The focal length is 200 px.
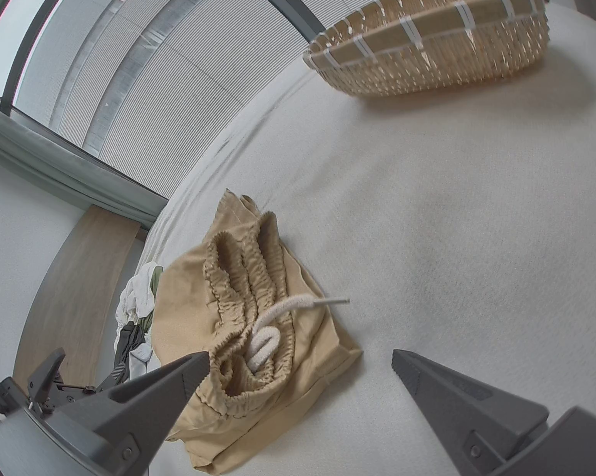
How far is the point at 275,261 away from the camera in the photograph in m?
0.14

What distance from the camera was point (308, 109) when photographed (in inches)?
11.32

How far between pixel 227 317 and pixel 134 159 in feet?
4.69

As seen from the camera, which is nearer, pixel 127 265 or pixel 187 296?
pixel 187 296

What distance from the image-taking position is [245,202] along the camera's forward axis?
240 millimetres

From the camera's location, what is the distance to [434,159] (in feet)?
0.35

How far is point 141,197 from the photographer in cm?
107.7

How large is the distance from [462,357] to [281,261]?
0.12 metres

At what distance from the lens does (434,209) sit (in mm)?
95

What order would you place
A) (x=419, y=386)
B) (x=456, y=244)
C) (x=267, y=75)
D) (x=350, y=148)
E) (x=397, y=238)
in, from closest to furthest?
1. (x=419, y=386)
2. (x=456, y=244)
3. (x=397, y=238)
4. (x=350, y=148)
5. (x=267, y=75)

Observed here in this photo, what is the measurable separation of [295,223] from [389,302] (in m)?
0.11

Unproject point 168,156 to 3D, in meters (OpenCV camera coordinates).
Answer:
(-0.794, -0.513, 1.062)

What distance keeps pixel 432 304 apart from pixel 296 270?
85mm

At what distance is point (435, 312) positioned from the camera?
0.250 ft

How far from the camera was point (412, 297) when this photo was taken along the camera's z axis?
0.284 ft

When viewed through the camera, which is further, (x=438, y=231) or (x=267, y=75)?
(x=267, y=75)

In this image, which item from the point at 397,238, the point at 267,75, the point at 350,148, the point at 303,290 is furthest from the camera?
the point at 267,75

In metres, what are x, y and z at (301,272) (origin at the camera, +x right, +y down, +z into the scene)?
(0.002, 0.023, 0.135)

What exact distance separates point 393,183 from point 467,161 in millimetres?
48

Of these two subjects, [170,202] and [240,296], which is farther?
[170,202]

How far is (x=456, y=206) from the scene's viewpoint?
0.09 m

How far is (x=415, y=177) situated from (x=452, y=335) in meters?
0.09

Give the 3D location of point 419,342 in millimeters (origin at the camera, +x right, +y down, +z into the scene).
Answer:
(56, 47, 75)
